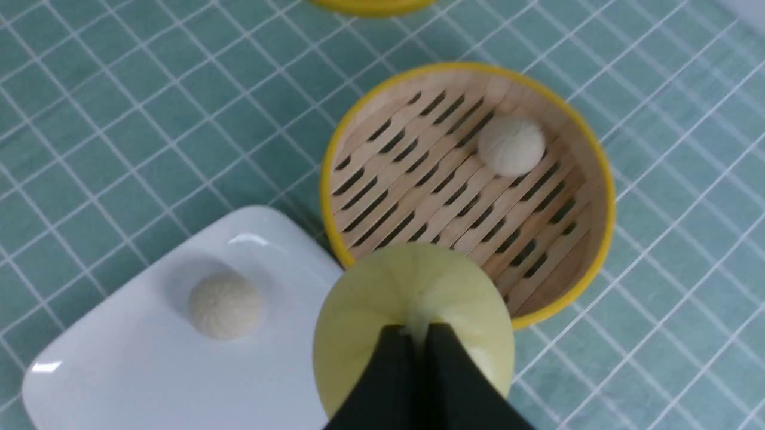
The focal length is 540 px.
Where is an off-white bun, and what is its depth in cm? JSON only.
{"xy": [224, 300], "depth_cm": 39.1}
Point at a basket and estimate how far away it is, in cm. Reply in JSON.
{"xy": [410, 189], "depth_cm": 44.4}
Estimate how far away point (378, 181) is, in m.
0.444
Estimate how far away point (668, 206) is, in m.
0.479
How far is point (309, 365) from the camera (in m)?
0.418
